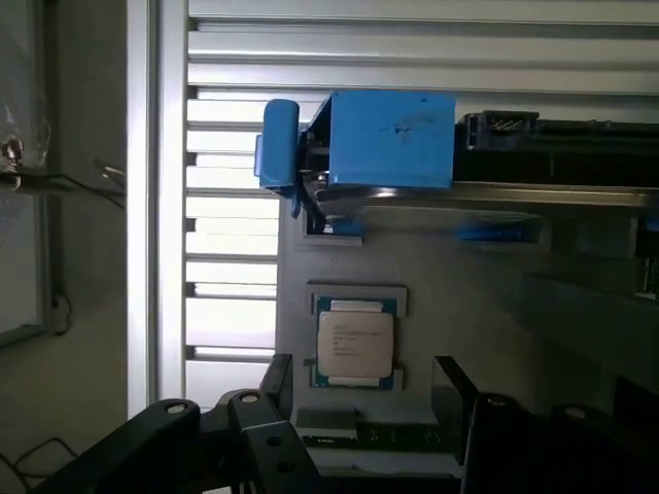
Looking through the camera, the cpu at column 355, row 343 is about 0.23m away.
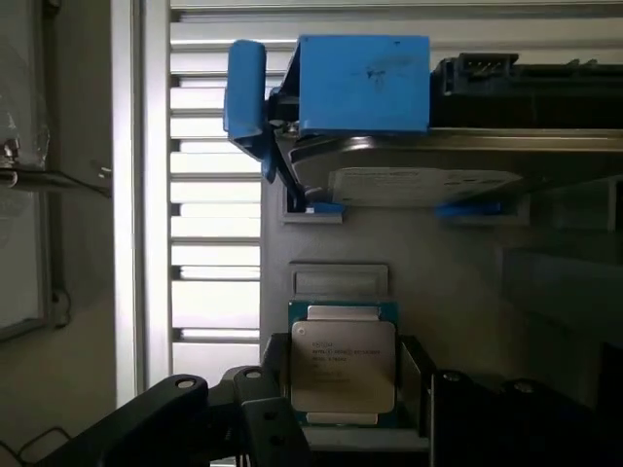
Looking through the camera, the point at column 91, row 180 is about 1.05m away.
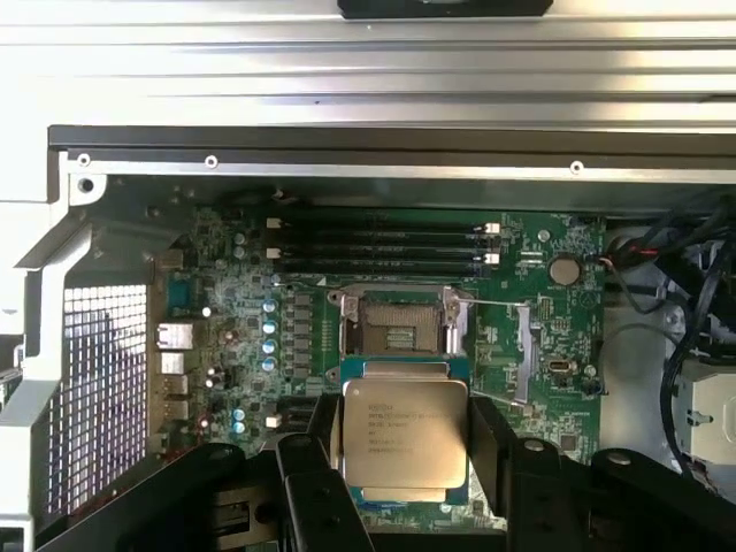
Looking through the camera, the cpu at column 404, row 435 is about 0.14m away.
